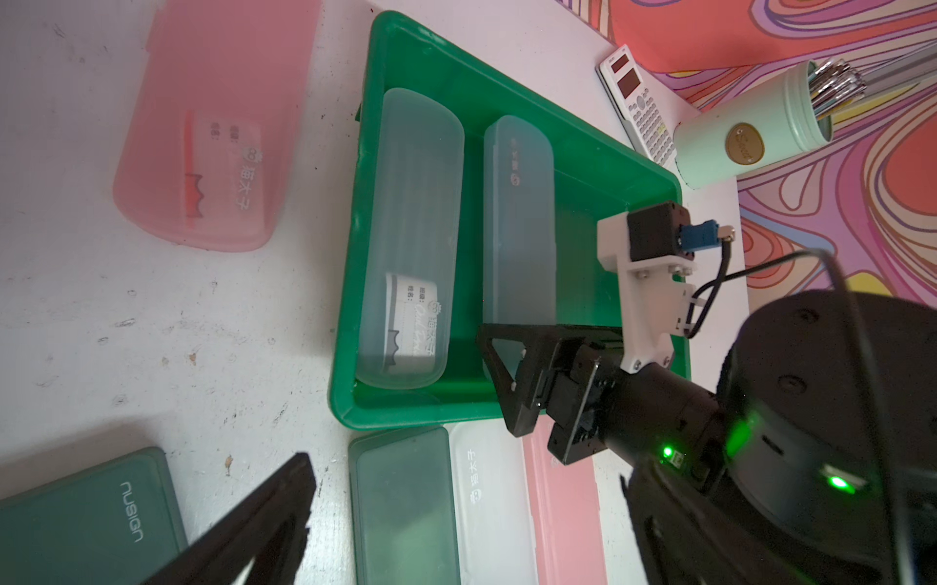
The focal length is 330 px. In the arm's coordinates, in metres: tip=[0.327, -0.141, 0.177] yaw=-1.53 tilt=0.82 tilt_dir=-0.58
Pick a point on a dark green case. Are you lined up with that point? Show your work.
Dark green case: at (86, 516)
Where the gripper would land if lowered straight down: (372, 414)
Offset right in the picture ≈ -0.116 m
Offset up in the picture ≈ -0.035 m
Picture right, in the arm's axes = (cos(yaw), sin(yaw)) = (cos(-1.53), sin(-1.53)) = (0.041, -0.999)
Picture up, in the arm's axes = (-sin(yaw), cos(yaw)) = (0.999, 0.041)
Move = offset right × picture right + offset up × picture up = -0.116 × (0.041, -0.999) + (-0.035) × (0.999, 0.041) = (-0.040, 0.114) m
Target = tip + move = (0.327, -0.141) + (-0.040, 0.114) = (0.287, -0.027) m
Length of the move = √((-0.040)² + 0.114²) = 0.121 m
Lined up (within 0.02 m)? 0.121 ≥ 0.02, so no
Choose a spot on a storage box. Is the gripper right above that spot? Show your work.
Storage box: at (583, 167)
Where the gripper would land if lowered straight down: (372, 414)
Offset right in the picture ≈ 0.232 m
Offset up in the picture ≈ 0.217 m
Picture right, in the arm's axes = (cos(yaw), sin(yaw)) = (cos(-1.53), sin(-1.53)) = (0.041, -0.999)
Picture up, in the arm's axes = (-sin(yaw), cos(yaw)) = (0.999, 0.041)
Move = offset right × picture right + offset up × picture up = 0.232 × (0.041, -0.999) + 0.217 × (0.999, 0.041) = (0.226, -0.223) m
Target = tip + move = (0.327, -0.141) + (0.226, -0.223) = (0.553, -0.364) m
Length of the move = √(0.226² + (-0.223)²) = 0.317 m
Lined up (within 0.02 m)? 0.317 ≥ 0.02, so no
